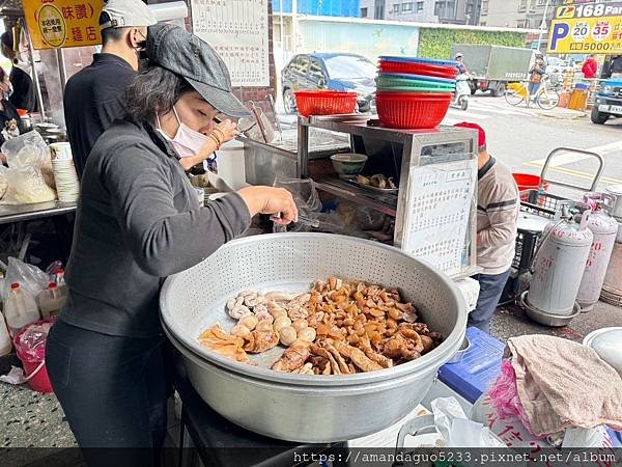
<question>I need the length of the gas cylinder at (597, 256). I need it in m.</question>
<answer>0.74</answer>
